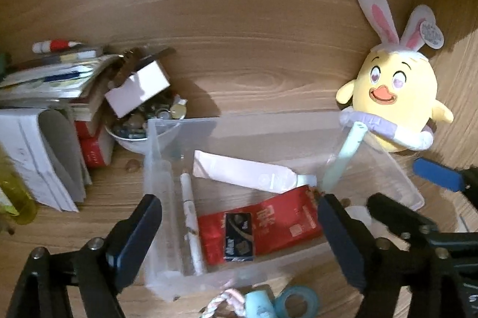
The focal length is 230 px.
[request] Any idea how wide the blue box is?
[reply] 1.0 inches
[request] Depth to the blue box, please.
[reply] 7.6 inches
